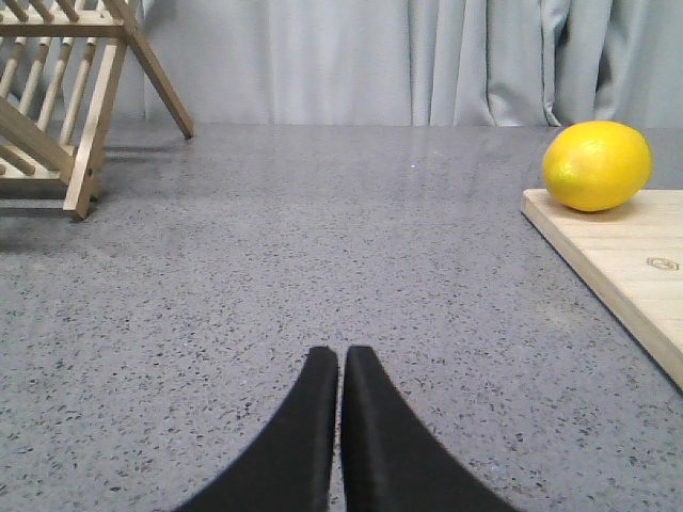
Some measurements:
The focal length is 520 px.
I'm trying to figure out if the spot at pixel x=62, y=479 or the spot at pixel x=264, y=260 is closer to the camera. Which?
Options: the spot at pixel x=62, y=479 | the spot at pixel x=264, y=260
the spot at pixel x=62, y=479

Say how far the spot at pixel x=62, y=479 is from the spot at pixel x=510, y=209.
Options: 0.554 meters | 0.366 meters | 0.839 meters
0.366 meters

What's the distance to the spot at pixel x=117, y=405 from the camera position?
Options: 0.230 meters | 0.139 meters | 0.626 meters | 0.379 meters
0.230 meters

